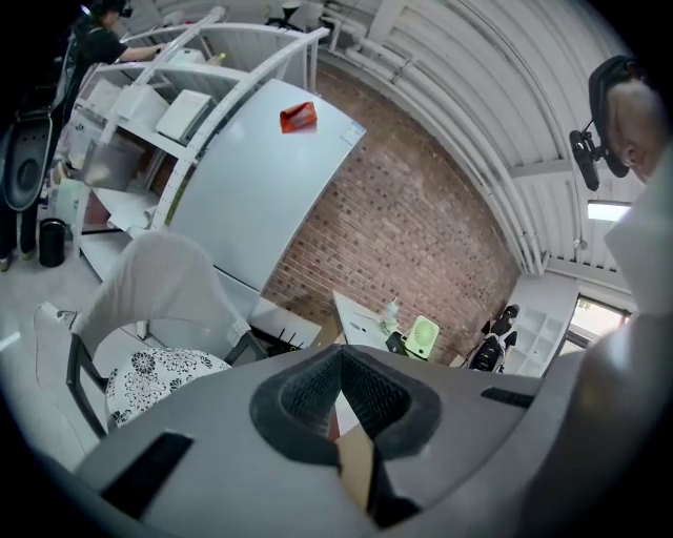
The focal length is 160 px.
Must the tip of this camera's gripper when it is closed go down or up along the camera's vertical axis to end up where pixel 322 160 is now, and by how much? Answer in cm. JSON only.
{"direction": "up", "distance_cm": 48.5}

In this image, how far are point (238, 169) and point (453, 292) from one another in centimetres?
218.6

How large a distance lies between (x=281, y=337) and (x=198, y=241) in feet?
3.44

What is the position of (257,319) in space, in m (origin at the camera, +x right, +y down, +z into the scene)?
(-0.703, 0.442, 1.237)

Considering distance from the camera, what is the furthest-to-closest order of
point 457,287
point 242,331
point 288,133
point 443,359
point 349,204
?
1. point 443,359
2. point 457,287
3. point 349,204
4. point 288,133
5. point 242,331

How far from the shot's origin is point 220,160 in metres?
0.48

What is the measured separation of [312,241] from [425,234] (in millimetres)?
1052

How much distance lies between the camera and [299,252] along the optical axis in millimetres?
1229

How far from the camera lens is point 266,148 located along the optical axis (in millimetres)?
506

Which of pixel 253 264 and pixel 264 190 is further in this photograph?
pixel 253 264

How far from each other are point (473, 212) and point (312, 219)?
5.940ft

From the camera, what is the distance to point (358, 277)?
1365mm

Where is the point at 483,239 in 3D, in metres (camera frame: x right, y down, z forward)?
(1.798, -0.367, 1.583)

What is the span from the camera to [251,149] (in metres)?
0.49

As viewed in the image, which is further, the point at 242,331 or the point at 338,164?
the point at 338,164

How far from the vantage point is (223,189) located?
510mm

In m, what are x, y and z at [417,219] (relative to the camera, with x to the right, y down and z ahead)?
(0.726, -0.457, 1.356)

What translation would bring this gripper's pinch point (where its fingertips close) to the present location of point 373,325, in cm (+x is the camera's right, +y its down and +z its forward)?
(19.7, 28.9, 80.4)

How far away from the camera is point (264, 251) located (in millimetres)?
601

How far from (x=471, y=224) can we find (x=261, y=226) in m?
2.08

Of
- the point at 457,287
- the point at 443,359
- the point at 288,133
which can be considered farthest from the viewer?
the point at 443,359

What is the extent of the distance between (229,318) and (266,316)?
0.86 m

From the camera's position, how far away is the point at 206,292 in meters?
0.43

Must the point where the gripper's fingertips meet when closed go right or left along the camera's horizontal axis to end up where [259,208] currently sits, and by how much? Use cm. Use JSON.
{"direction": "left", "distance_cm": 31.9}

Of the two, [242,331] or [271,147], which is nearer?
[242,331]

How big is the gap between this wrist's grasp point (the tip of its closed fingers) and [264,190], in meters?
0.64

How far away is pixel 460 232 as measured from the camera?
58.51 inches
